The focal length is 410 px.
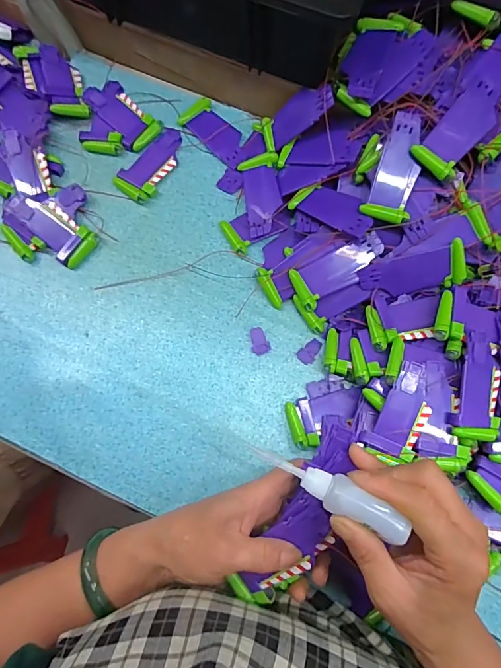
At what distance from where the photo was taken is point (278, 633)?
248 millimetres

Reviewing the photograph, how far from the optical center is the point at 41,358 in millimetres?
405

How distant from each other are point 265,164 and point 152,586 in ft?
1.286

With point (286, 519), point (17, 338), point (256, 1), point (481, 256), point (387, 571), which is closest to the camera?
point (387, 571)

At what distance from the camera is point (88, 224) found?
0.431 metres

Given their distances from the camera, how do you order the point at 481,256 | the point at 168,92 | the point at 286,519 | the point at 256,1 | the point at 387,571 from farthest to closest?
the point at 168,92, the point at 481,256, the point at 256,1, the point at 286,519, the point at 387,571

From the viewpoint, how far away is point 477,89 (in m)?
0.342

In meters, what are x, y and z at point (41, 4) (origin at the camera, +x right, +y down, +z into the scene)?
(-0.216, -0.340, 0.434)

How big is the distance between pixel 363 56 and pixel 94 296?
13.24 inches

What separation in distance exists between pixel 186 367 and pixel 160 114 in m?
0.284

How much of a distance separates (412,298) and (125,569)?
0.329m

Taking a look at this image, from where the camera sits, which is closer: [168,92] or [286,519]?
[286,519]

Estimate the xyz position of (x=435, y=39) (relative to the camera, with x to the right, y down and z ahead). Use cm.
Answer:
(16.6, -26.3, 36.8)

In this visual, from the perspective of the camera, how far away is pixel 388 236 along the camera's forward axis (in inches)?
14.84

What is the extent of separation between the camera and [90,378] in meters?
0.397

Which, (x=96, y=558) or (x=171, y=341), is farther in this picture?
(x=171, y=341)

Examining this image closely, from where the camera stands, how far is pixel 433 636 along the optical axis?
0.749 feet

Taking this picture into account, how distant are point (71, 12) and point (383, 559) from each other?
1.913 feet

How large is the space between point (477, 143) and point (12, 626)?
544mm

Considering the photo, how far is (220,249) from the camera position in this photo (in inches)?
16.77

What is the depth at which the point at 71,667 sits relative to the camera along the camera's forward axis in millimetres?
227

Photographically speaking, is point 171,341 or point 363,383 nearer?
point 363,383

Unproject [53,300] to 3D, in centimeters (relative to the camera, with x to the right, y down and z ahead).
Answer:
(-20.1, -3.4, 42.3)
